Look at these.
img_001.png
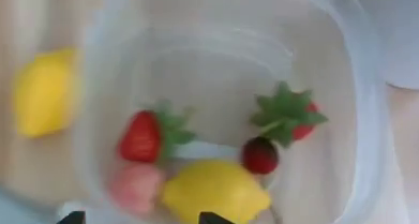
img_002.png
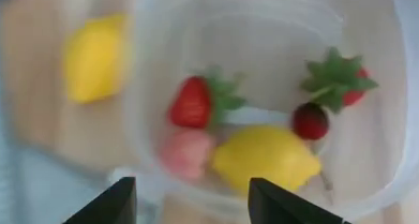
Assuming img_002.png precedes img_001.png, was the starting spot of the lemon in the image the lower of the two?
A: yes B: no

B

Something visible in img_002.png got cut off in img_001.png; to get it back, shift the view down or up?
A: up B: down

B

